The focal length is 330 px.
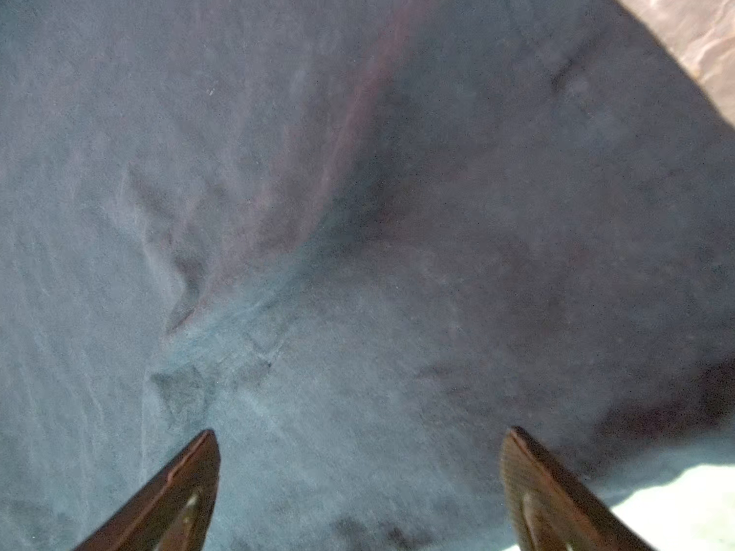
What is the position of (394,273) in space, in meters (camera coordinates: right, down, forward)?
(0.012, -0.001, 0.146)

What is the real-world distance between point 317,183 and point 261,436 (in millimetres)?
128

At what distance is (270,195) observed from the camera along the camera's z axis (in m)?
0.162

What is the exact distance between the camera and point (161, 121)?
0.181m

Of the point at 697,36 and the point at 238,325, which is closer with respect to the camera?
the point at 697,36

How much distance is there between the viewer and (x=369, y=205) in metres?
0.147

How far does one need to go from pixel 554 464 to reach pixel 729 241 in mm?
93

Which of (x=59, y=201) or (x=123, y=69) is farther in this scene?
(x=59, y=201)

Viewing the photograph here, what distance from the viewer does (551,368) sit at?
13.0 cm

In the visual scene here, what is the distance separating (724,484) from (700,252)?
7.3 cm

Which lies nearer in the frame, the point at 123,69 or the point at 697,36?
the point at 697,36

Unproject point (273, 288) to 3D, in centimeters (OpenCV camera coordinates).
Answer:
(-4.8, 0.6, 16.6)

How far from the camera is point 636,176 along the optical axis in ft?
0.380

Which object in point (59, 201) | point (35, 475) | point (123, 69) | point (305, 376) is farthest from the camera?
point (35, 475)

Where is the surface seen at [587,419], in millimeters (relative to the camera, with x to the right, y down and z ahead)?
(82, 50, 128)

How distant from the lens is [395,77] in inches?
5.41

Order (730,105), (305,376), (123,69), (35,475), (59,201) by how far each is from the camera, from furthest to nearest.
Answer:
1. (35,475)
2. (59,201)
3. (123,69)
4. (305,376)
5. (730,105)

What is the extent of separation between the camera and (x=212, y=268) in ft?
0.585

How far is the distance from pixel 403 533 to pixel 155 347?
16.8 centimetres

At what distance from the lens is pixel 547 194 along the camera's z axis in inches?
4.90

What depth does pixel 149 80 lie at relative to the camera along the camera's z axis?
0.181 meters

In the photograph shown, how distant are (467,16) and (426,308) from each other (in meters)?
0.110
